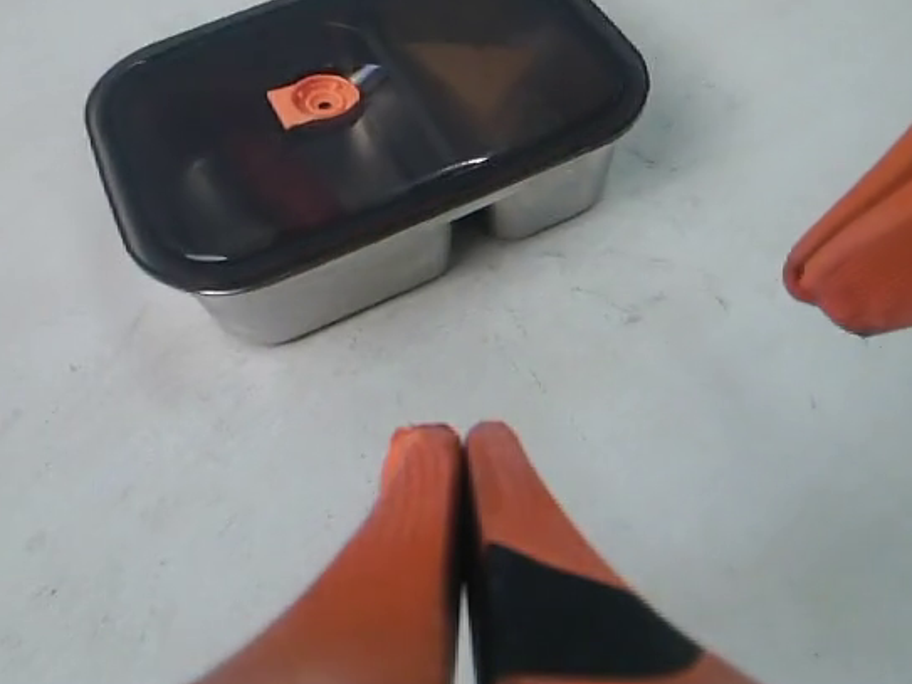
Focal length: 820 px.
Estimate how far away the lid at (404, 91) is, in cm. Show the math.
True size ~ 22.2 cm
Edge pixels: (111, 200), (604, 18)
Size in pixels = sqrt((604 - 111)**2 + (200 - 18)**2) = 526 px
Distance = focal length * true size / size in pixels = 820 * 22.2 / 526 = 34.6 cm
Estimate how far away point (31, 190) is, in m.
0.431
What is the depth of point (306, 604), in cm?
7.3
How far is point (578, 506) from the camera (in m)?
0.317
